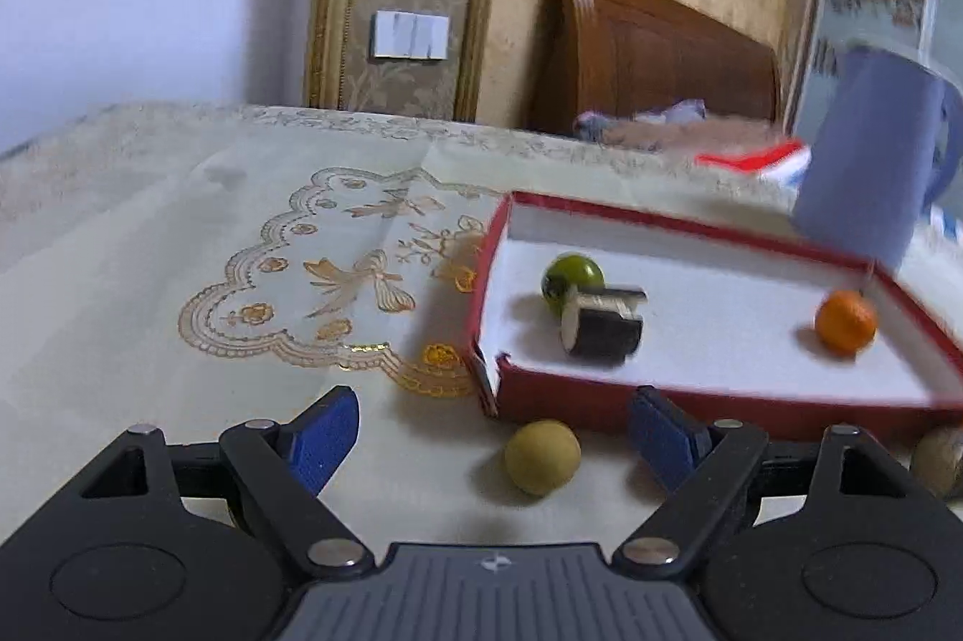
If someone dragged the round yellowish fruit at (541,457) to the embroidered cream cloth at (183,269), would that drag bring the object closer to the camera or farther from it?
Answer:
Farther
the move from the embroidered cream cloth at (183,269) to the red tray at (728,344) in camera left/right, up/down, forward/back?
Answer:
32.1 centimeters to the right, 4.4 centimeters down, 1.6 centimeters forward
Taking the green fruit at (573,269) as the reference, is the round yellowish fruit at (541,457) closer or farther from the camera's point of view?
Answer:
Closer
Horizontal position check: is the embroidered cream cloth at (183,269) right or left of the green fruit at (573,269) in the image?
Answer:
Left
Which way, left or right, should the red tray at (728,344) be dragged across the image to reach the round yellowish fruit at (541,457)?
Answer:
Left
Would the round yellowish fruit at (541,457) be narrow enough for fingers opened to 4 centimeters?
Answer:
Yes
